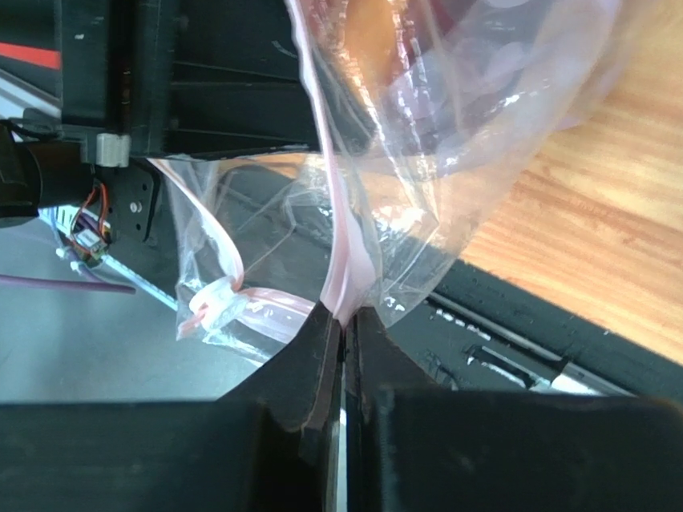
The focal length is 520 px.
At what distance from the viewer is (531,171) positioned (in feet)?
1.018

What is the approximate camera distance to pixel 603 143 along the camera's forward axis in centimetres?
28.9

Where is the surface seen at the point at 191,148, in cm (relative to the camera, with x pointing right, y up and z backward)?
(-4.6, 3.3, -15.8)

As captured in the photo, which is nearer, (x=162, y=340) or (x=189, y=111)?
(x=189, y=111)

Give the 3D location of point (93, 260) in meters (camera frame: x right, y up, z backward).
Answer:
(-0.258, -0.004, -0.537)

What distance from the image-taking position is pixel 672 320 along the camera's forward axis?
291 millimetres

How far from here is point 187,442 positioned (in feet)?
0.107

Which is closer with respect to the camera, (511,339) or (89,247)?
(511,339)

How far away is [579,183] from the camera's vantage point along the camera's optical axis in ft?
0.984

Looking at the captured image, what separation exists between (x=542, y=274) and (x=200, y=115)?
243mm

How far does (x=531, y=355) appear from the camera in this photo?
339 millimetres

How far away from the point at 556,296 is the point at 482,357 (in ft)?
0.218

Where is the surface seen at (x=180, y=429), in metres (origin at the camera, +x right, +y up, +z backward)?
(-0.010, -0.011, -0.033)

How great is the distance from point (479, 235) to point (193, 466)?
0.321 meters

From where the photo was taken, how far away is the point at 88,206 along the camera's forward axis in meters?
0.508

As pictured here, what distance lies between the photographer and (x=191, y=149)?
0.158 m

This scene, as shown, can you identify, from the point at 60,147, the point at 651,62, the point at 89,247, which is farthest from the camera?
the point at 89,247

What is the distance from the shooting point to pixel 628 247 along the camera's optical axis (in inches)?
11.59

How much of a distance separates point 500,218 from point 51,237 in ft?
1.601

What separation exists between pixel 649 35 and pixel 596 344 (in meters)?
0.182

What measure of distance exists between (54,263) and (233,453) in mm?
631

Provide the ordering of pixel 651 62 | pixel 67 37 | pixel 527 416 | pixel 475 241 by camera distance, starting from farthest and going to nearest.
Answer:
pixel 475 241 > pixel 651 62 > pixel 67 37 > pixel 527 416
